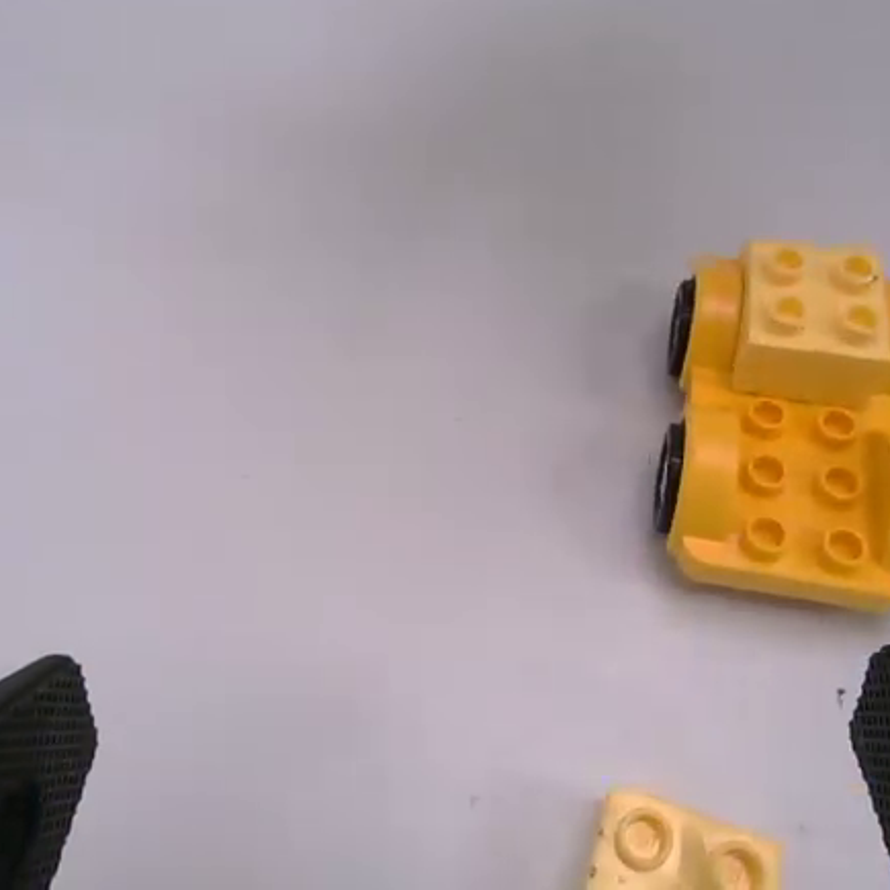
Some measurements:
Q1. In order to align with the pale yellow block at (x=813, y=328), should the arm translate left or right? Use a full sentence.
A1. With respect to the fingers, the pale yellow block at (x=813, y=328) is located on the right.

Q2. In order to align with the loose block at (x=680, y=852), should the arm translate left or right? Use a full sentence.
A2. With respect to the fingers, the loose block at (x=680, y=852) is located on the right.

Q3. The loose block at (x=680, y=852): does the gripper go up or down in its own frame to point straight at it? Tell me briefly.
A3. Shift down.

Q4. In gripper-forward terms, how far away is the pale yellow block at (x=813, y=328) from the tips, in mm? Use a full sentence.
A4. Moving straight along its axis, the tool tip reaches the level of the pale yellow block at (x=813, y=328) after 102 mm.

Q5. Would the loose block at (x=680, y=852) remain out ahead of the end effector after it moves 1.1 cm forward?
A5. yes

